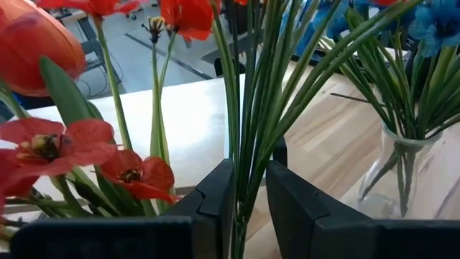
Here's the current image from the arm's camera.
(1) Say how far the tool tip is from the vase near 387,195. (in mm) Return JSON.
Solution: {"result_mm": 292}
